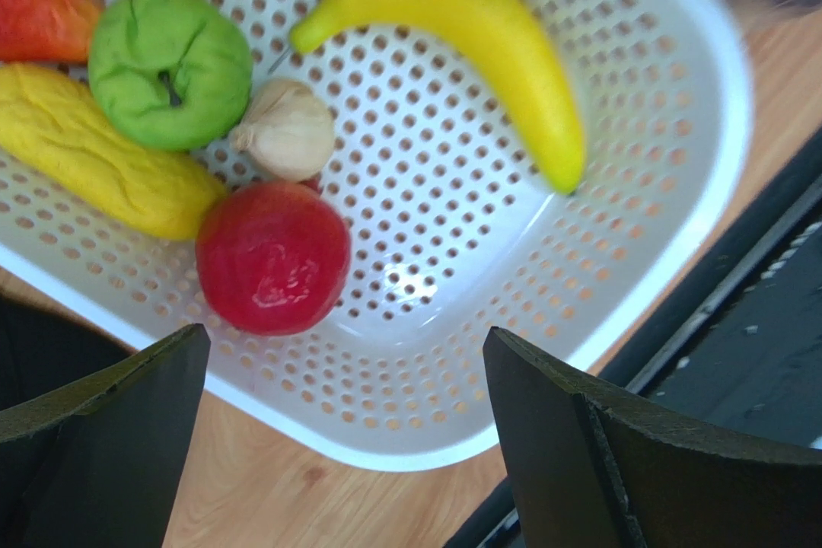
For this frame, decide whether the end effector is aligned with the garlic bulb to within 45 millimetres.
Answer:
Yes
In this wrist-cam shot, is the banana on the left or the right side of the fingers?
Answer:
Right
Which is closer, the basket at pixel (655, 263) or the red fruit, to the gripper fingertips?
Answer:
The red fruit
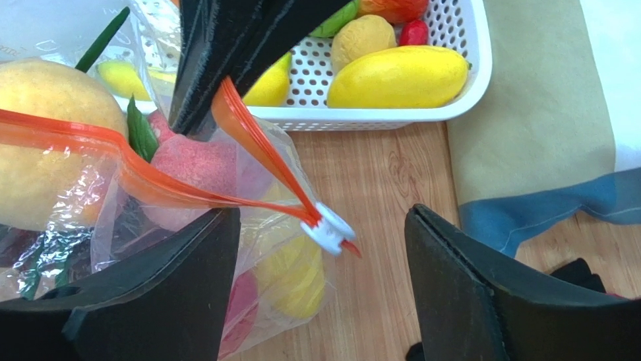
In this wrist-cam shot, is the food at pixel (12, 153) on the left or the right side of the fingers?
Answer:
Left
